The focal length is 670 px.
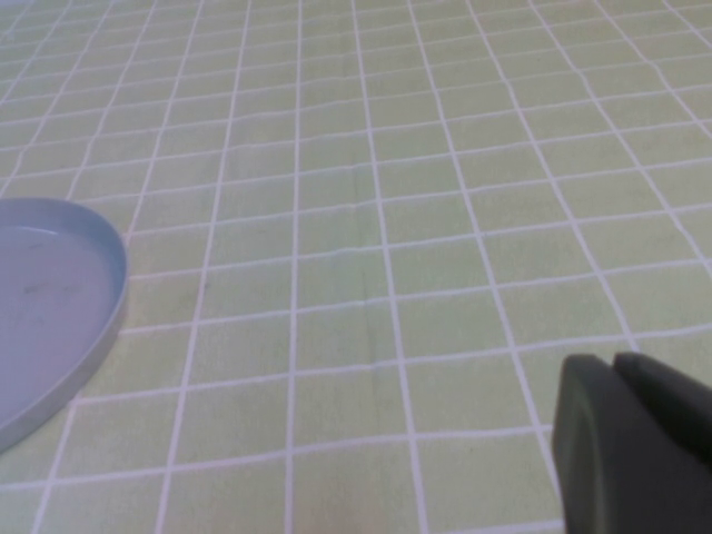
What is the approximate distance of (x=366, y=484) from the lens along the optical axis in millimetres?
266

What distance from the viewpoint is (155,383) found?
315 mm

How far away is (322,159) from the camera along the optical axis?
1.443 feet

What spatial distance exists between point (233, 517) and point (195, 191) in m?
0.229

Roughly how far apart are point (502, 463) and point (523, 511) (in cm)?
2.1

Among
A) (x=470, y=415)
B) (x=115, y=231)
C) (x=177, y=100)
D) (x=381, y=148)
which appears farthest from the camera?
(x=177, y=100)

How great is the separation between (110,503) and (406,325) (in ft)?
0.491

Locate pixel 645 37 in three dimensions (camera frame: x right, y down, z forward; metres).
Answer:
(0.219, -0.184, 0.511)

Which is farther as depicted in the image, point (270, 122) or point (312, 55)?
point (312, 55)

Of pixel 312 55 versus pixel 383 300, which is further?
pixel 312 55

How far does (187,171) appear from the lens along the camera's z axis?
44.7 cm

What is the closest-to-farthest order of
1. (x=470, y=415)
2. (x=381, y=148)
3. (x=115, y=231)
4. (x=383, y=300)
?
(x=470, y=415) < (x=383, y=300) < (x=115, y=231) < (x=381, y=148)

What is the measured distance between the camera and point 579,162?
15.92 inches

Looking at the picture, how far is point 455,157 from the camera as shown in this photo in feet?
1.391

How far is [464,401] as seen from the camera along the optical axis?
11.39 inches

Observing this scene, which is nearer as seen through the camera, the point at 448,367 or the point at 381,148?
the point at 448,367

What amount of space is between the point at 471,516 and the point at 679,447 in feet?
0.587

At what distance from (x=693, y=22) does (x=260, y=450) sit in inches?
18.43

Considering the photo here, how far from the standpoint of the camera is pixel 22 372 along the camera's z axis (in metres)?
0.323

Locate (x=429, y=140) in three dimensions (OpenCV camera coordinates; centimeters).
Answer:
(5.0, -9.2, 44.1)

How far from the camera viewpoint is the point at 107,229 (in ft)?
1.263

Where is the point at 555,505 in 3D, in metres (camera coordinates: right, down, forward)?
(0.075, 0.083, 0.251)

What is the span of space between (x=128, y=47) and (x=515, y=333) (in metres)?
0.464
